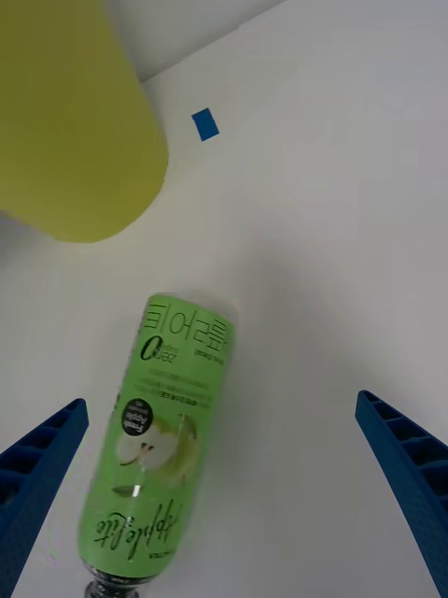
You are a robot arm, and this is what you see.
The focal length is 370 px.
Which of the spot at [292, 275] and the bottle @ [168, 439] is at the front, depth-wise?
Comparing the spot at [292, 275] and the bottle @ [168, 439], the smaller distance from the camera belongs to the bottle @ [168, 439].
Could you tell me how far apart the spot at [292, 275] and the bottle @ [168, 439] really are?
As the crow flies, the spot at [292, 275] to the bottle @ [168, 439] is 14.8 centimeters.
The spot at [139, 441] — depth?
The depth at the spot at [139, 441] is 21.2 centimeters.
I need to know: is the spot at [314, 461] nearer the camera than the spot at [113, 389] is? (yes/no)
Yes
